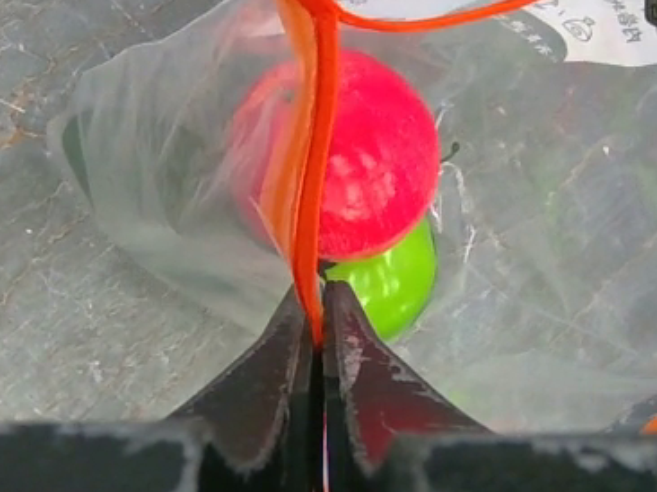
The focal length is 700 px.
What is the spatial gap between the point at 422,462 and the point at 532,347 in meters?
0.406

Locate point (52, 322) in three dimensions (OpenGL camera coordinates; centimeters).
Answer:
(-12.9, -3.6, -33.1)

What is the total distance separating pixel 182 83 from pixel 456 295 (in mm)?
191

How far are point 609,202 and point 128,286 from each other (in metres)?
0.297

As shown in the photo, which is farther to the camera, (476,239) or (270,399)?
(476,239)

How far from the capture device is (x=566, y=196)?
0.432m

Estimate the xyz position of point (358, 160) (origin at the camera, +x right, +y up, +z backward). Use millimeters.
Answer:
(10, 30, -246)

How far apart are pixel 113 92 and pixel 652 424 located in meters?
0.365

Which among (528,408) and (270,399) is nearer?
(270,399)

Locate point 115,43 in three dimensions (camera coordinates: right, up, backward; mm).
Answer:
(-106, 101, -344)

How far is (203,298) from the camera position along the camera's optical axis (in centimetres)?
35.5

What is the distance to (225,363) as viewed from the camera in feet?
1.175

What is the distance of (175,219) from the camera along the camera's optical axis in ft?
1.152

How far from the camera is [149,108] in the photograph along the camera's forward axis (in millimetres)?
349

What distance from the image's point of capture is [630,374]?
443 millimetres

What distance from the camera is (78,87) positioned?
338 mm

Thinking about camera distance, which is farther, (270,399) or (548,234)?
(548,234)

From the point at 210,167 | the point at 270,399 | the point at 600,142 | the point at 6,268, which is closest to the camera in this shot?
the point at 270,399

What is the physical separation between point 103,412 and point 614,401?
0.991 ft

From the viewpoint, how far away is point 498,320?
412 millimetres

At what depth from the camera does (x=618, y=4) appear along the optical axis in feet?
0.594

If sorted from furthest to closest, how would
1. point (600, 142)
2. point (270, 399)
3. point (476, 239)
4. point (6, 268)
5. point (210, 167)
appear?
1. point (600, 142)
2. point (476, 239)
3. point (210, 167)
4. point (6, 268)
5. point (270, 399)
